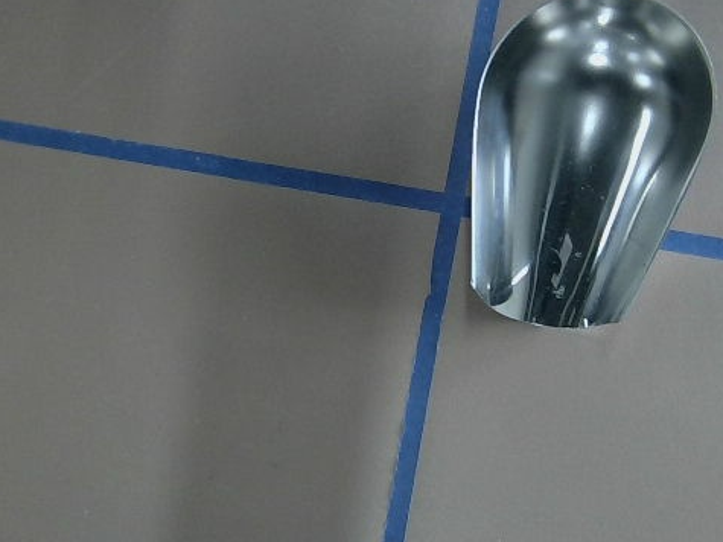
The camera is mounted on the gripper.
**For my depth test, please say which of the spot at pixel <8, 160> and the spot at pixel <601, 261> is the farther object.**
The spot at pixel <8, 160>

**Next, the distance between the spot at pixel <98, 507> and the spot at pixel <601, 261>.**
271 mm

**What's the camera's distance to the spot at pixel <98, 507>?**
362 mm

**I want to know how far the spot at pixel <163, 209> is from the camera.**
353 mm

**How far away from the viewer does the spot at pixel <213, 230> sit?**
350 mm

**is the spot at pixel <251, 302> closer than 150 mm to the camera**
No

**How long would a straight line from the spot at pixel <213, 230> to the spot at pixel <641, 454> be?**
231 mm

